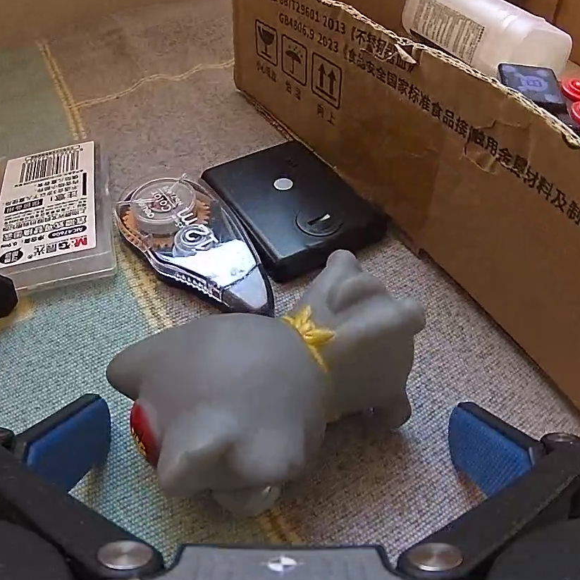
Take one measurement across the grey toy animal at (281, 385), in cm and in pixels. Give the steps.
Real size ~ 7.1 cm
Opposite edges: (146, 452), (425, 316)
Apparent size = sqrt((425 - 146)**2 + (452 - 316)**2) = 310 px
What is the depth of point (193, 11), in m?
0.352
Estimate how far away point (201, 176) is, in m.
0.223
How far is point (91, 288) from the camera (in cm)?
18.6
